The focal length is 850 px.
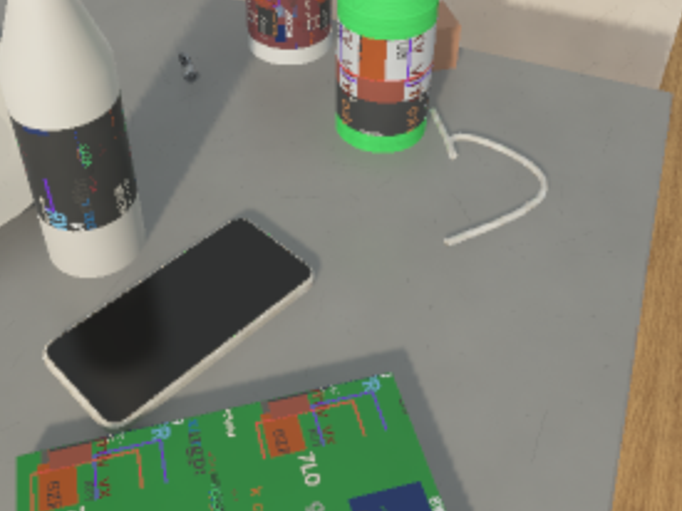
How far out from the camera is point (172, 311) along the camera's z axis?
492 mm

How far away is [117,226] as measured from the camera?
1.637 feet

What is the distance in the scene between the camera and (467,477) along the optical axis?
43.9 cm

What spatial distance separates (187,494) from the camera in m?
0.414

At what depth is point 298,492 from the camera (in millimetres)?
417

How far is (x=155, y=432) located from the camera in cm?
43.5

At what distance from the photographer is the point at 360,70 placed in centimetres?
55.4

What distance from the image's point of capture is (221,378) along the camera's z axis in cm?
47.3

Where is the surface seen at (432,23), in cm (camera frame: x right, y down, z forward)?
(6.0, -15.0, 54.1)

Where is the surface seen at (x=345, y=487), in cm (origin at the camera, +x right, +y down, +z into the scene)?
(0.2, 10.6, 41.9)

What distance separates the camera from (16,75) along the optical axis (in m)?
0.413
